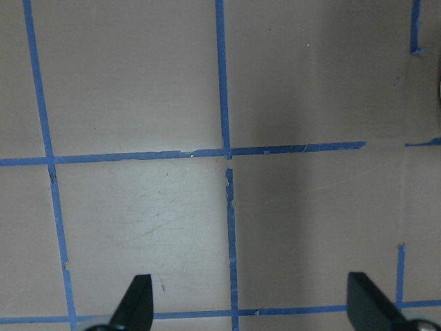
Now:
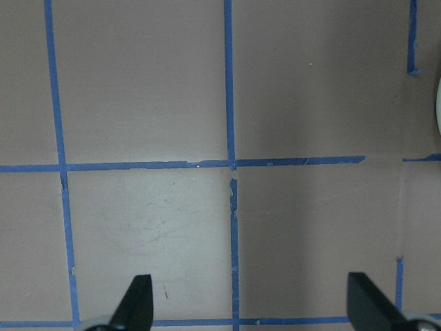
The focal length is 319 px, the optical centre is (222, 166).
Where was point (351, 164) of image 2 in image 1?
[351, 150]
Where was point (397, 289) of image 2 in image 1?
[399, 277]
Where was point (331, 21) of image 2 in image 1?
out of view
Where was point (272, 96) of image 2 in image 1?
[268, 80]
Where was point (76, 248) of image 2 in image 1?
[69, 243]
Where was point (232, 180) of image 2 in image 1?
[228, 169]
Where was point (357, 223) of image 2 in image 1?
[357, 210]
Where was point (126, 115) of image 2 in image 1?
[114, 104]
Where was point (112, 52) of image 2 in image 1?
[97, 36]
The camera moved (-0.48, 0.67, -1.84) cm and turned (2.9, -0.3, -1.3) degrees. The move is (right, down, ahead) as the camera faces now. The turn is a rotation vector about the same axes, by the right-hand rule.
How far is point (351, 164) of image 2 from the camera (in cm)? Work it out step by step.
In image 1: (351, 150)
Lens distortion: small
Without the rotation = (351, 150) rotated by (-2.9, 0.3, 1.3) degrees = (353, 169)
Parallax in y = 169 - 164 = 5 px, too small to triangulate
Depth by eye ≈ 44.3 cm
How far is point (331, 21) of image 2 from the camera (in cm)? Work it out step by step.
In image 1: out of view, so can't triangulate
Depth by eye ≈ 41.8 cm
